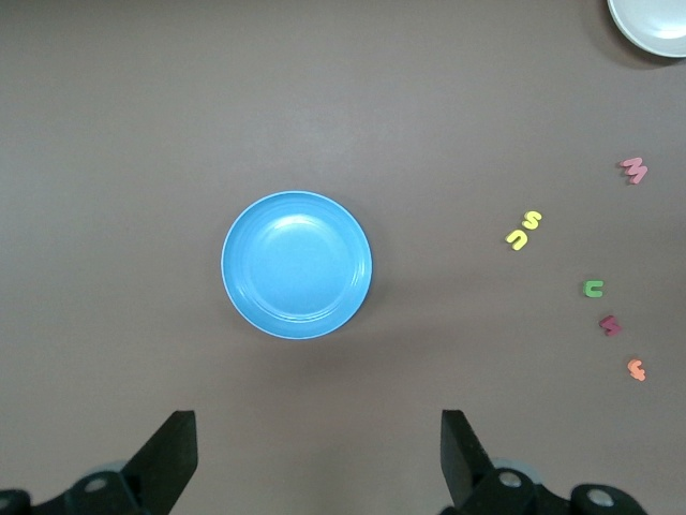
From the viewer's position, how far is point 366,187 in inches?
21.89

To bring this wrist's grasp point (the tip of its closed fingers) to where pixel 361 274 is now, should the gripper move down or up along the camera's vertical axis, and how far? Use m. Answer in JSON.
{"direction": "up", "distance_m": 0.046}

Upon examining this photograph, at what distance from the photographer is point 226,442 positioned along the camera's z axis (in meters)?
0.60

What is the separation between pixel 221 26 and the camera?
52.6cm

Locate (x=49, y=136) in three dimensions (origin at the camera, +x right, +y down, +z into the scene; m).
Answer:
(-0.390, -0.165, 0.542)

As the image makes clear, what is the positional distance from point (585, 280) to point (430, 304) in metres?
0.22

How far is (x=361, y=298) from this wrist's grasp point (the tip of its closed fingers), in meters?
0.39

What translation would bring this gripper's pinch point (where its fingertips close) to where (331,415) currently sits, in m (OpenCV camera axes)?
(-0.011, 0.160, 0.436)

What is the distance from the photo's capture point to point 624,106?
0.55 meters

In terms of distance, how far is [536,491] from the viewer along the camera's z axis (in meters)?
0.10

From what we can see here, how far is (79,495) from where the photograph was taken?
9.9 cm

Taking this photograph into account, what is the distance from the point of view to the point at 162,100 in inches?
21.16

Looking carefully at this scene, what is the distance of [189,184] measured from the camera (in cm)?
55.2

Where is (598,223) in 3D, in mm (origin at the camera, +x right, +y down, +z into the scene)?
(347, -53, 567)

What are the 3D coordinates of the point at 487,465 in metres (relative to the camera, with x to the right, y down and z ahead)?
(0.039, 0.056, 0.115)

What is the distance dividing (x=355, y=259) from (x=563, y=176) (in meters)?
0.30

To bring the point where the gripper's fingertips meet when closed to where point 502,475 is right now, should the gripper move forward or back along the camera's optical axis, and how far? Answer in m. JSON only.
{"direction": "back", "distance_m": 0.059}

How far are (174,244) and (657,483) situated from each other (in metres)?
0.79

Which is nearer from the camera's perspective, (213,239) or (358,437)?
(213,239)

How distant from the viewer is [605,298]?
582mm

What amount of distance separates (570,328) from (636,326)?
9.5cm

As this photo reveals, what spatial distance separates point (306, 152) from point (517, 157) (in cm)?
28.2

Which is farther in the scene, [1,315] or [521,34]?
[1,315]

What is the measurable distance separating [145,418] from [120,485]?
22.50 inches
